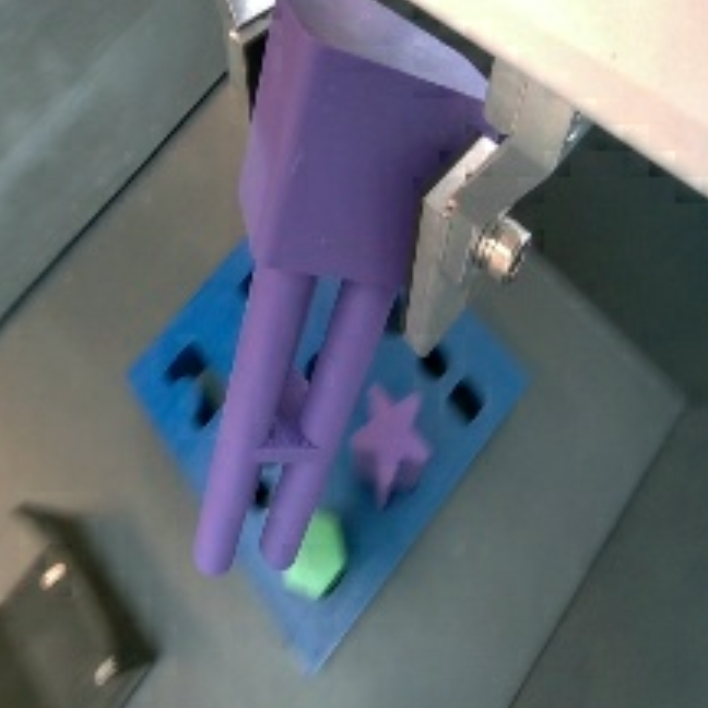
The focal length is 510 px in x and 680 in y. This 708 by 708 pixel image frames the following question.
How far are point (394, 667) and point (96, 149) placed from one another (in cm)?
44.7

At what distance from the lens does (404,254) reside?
0.139 meters

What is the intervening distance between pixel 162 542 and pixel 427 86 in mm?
391

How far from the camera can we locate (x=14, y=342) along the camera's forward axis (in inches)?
18.56

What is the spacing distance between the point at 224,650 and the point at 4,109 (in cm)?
41.0

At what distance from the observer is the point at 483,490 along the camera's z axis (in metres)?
0.429

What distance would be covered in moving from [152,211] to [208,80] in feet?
0.403

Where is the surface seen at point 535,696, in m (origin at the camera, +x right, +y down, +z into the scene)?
(0.131, 0.185, 0.379)

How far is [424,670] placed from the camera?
15.70 inches

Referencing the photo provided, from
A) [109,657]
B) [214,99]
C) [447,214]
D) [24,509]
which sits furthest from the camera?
[214,99]

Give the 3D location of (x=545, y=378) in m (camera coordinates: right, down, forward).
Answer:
(0.165, 0.016, 0.450)

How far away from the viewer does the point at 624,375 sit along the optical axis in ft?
1.472

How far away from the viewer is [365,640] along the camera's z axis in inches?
15.91

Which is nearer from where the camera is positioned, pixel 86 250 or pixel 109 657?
pixel 109 657

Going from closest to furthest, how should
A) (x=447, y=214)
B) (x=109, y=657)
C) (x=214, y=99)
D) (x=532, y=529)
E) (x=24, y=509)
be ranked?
(x=447, y=214)
(x=109, y=657)
(x=24, y=509)
(x=532, y=529)
(x=214, y=99)

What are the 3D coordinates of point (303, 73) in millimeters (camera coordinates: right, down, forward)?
(-12, -48, 114)

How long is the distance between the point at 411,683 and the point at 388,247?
1.101 ft

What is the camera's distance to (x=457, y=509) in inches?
16.79

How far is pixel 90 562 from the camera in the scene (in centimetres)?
40.1

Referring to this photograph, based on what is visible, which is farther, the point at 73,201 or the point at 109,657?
the point at 73,201

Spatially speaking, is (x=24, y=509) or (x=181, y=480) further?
(x=181, y=480)

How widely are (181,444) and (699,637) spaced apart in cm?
36.8

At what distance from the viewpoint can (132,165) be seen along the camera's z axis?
50.5cm
